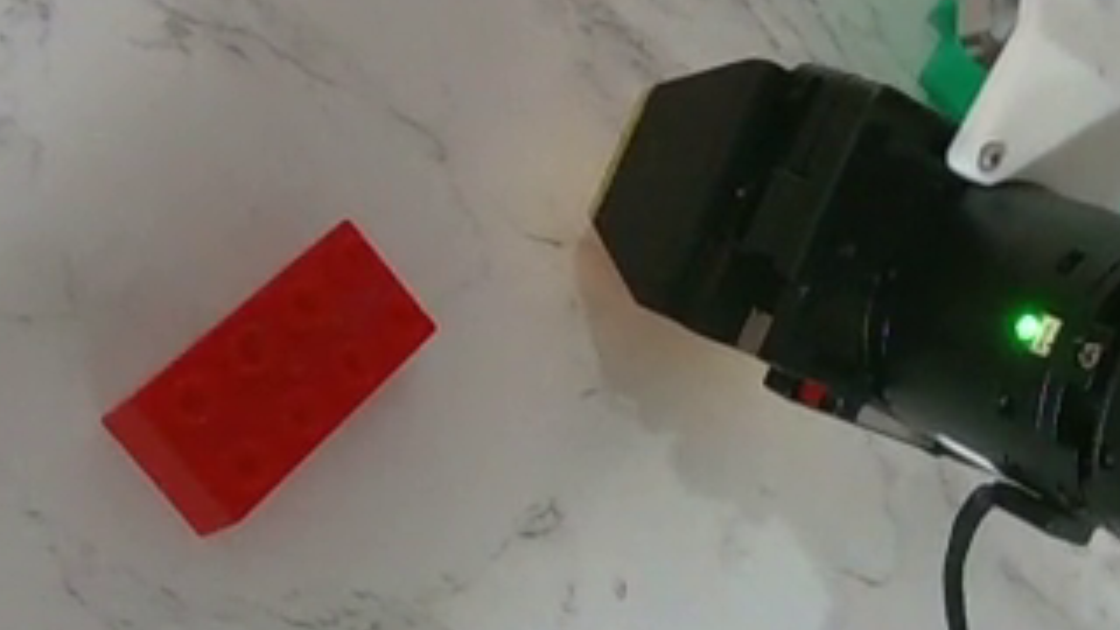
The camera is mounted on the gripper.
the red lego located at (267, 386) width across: 1.2 in
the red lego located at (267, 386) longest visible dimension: 2.5 in
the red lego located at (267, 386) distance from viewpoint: 10.7 in
